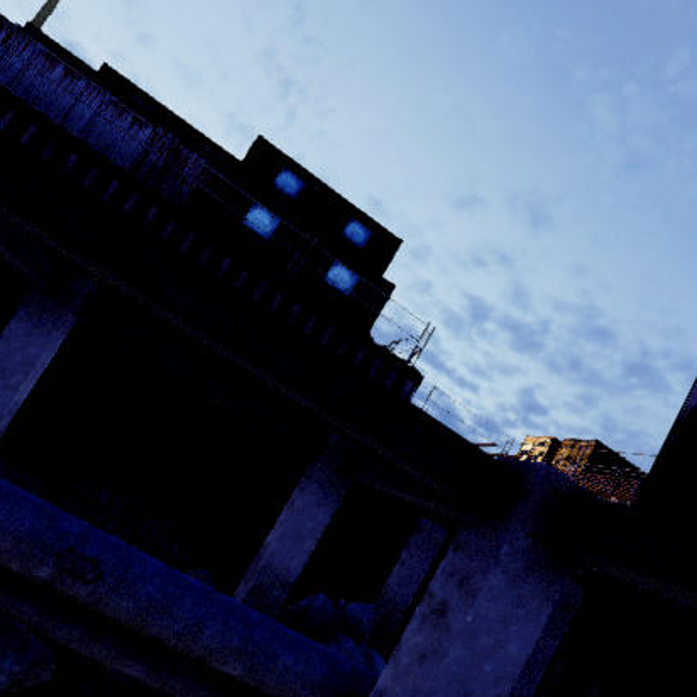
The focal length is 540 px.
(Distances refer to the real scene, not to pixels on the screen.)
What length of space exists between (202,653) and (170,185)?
43.7 feet

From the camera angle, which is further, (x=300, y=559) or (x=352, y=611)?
(x=352, y=611)

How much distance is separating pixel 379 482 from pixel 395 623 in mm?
9263

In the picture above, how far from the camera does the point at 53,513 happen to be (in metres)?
4.80

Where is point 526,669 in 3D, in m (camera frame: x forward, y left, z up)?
(9.35, -3.20, -5.79)

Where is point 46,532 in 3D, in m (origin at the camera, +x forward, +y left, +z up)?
(4.62, 2.81, -1.71)

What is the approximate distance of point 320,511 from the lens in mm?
8471

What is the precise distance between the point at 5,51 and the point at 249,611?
15862mm

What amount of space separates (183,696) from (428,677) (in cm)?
332

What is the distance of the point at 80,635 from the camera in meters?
5.05

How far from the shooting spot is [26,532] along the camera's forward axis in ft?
14.9

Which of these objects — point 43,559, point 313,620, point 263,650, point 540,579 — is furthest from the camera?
point 313,620

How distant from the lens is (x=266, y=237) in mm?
16136

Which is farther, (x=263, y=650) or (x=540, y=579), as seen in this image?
(x=263, y=650)

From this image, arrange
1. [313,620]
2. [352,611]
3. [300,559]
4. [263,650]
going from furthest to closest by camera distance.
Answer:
[352,611], [313,620], [300,559], [263,650]

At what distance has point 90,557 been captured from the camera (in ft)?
15.4

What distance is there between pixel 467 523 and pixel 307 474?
16.0 ft

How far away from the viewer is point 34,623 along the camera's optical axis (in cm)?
497

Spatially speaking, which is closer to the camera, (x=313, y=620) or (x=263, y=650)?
(x=263, y=650)

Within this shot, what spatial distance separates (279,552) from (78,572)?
158 inches

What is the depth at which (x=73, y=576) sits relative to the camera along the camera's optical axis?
4.60 m

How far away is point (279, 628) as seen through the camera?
5.39 m

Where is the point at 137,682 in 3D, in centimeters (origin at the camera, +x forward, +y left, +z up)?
(646, 280, -445)
